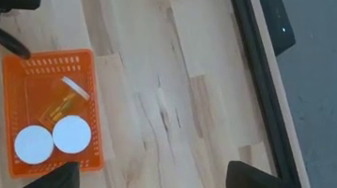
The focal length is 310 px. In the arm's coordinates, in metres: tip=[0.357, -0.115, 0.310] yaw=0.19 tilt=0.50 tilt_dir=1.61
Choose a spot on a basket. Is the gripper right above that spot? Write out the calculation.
Basket: at (52, 114)
Spot straight below the gripper: (112, 163)
Error right in the image ≈ -0.085 m
Error up in the image ≈ 0.067 m
Image right, in the arm's axes = (cos(yaw), sin(yaw)) = (cos(0.19), sin(0.19)) = (0.982, 0.189)
Image up, in the arm's axes = (-sin(yaw), cos(yaw)) = (-0.189, 0.982)
Move = error right * image right + error up * image up = -0.085 * (0.982, 0.189) + 0.067 * (-0.189, 0.982) = (-0.096, 0.050) m
New position = tip + move = (0.357, -0.115) + (-0.096, 0.050) = (0.261, -0.065) m
Distance to move = sqrt((-0.096)^2 + 0.050^2) = 0.108 m
Lined up (within 0.02 m)? 0.108 >= 0.02, so no
